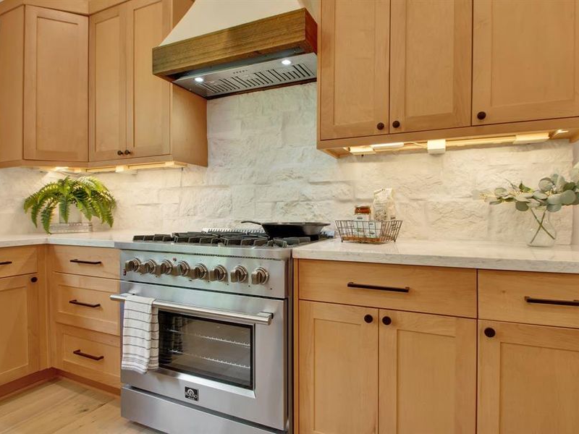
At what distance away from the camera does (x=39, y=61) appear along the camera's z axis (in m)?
2.41

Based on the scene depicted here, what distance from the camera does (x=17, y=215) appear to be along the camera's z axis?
2.60 m

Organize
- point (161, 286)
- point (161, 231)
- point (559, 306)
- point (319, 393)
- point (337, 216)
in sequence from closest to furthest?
point (559, 306), point (319, 393), point (161, 286), point (337, 216), point (161, 231)

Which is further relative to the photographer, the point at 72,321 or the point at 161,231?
the point at 161,231

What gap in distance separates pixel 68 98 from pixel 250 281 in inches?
80.1

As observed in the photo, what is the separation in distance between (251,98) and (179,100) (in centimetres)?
46

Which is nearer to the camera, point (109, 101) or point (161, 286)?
point (161, 286)

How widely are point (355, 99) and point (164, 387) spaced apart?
1.65 meters

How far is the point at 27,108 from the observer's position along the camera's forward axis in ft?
7.84

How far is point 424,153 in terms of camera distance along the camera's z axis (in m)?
1.83

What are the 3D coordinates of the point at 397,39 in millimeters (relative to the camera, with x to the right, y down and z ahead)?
(488, -799, 1534)

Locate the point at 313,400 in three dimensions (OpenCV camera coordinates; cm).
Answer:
(10, 76, 143)

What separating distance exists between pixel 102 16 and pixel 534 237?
2.92 m

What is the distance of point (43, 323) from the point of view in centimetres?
216

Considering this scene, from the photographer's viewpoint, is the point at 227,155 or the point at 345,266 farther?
the point at 227,155

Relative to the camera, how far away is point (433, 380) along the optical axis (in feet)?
4.04

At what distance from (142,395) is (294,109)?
177 cm

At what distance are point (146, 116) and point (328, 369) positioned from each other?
6.11ft

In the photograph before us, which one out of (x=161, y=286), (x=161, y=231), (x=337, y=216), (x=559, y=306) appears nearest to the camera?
(x=559, y=306)

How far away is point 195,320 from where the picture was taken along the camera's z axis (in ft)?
5.41

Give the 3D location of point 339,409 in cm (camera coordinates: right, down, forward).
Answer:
(20, 77, 138)

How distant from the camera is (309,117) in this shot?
82.7 inches

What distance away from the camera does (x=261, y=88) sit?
2.21m
